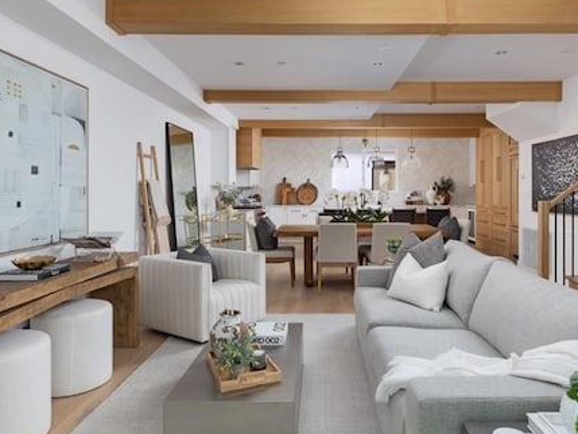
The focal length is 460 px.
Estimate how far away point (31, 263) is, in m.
2.580
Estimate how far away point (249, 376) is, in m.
2.148
